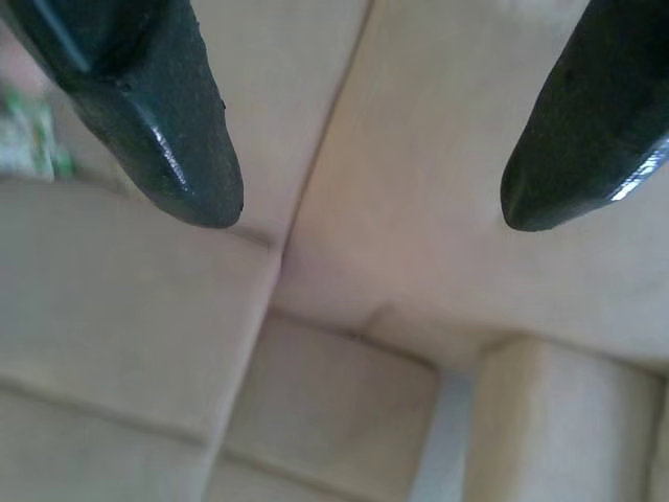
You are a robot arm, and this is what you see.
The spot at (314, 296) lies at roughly 36.0 inches from the camera.
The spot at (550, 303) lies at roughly 30.7 inches from the camera.
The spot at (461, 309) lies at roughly 32.9 inches from the camera.
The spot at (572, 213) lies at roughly 3.3 inches from the camera.
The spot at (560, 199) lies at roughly 3.2 inches from the camera.
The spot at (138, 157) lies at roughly 2.6 inches from the camera.
